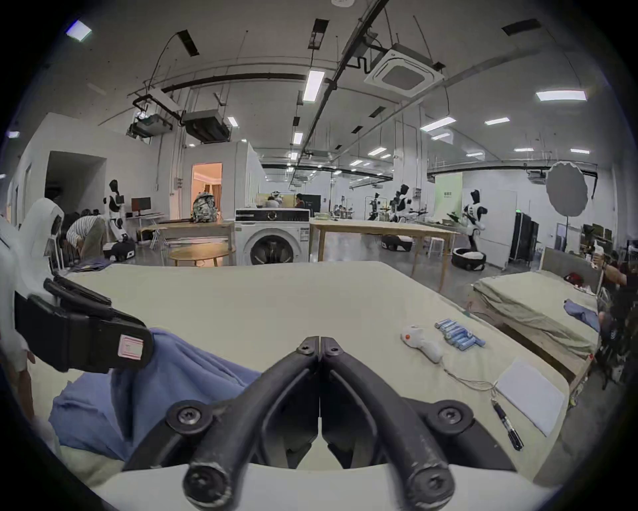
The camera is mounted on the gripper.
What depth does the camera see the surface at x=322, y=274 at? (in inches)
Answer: I'd estimate 34 in.
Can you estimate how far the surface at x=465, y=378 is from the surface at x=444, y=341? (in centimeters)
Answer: That's roughly 14 cm.
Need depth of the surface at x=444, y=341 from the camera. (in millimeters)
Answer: Roughly 394 mm.
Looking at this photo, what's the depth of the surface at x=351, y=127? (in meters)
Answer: Close to 7.85 m.
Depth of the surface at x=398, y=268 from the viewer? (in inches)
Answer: About 115 in.
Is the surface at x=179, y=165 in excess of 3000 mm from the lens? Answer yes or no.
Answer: yes
